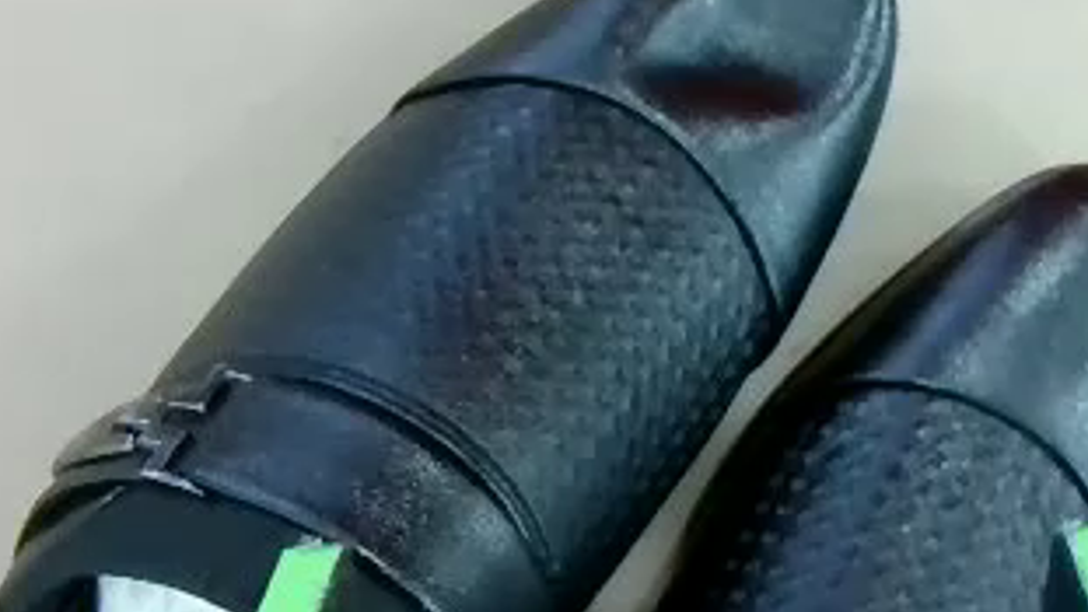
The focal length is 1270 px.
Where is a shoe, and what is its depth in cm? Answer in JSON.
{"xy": [463, 372], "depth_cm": 19.0}
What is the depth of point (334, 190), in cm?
22.1
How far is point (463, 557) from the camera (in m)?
0.174
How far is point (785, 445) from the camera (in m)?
0.232
